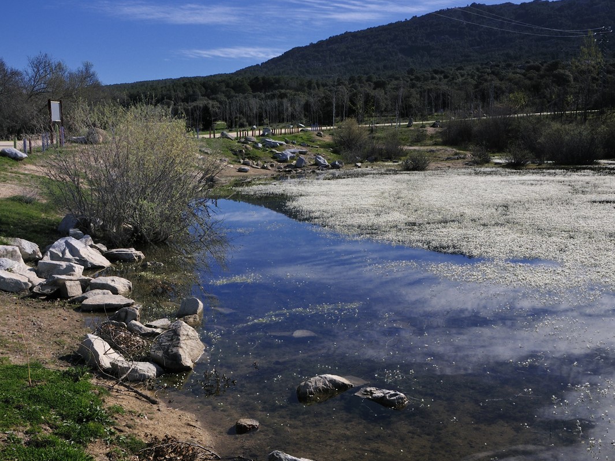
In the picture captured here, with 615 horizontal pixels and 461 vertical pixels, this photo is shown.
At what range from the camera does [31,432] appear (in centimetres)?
595

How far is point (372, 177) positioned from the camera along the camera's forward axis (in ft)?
133

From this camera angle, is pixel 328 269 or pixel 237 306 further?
pixel 328 269

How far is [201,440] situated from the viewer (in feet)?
23.1

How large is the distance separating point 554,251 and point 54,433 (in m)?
14.2

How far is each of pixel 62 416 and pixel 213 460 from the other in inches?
73.4

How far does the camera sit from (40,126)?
21.8m

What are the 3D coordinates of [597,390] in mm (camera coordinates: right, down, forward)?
(4277, 2360, 8141)

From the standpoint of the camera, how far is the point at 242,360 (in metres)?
9.57

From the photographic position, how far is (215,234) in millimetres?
21277

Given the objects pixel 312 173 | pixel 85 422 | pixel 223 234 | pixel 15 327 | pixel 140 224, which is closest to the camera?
pixel 85 422

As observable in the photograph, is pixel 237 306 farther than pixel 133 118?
No

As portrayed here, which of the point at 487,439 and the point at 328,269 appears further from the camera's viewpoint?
the point at 328,269

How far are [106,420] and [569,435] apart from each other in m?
5.82

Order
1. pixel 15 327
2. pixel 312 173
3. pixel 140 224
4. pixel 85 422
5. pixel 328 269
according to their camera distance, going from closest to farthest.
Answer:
pixel 85 422 < pixel 15 327 < pixel 328 269 < pixel 140 224 < pixel 312 173

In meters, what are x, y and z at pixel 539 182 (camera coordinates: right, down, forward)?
(14.94, -3.13, 35.61)

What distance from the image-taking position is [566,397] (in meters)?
7.99

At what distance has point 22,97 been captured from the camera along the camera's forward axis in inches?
2011

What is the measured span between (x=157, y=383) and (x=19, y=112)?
47.4 m

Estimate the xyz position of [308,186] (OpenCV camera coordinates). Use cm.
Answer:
(4, -292, 3622)

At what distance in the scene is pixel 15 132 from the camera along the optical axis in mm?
44739

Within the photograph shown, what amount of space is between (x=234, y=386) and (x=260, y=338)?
199 centimetres

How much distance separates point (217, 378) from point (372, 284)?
5.87 metres
